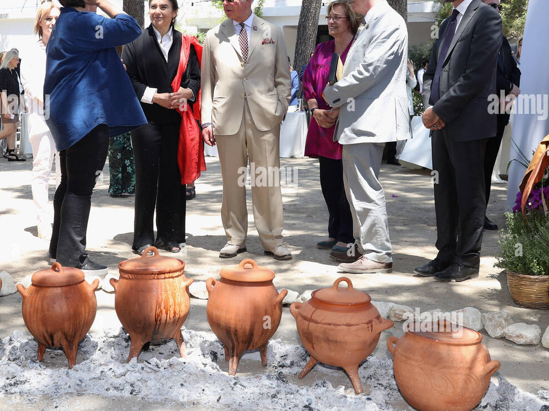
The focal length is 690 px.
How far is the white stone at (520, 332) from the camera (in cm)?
365.0
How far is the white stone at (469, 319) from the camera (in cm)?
380.1
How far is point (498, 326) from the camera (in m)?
3.76
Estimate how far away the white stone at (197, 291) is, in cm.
446.5
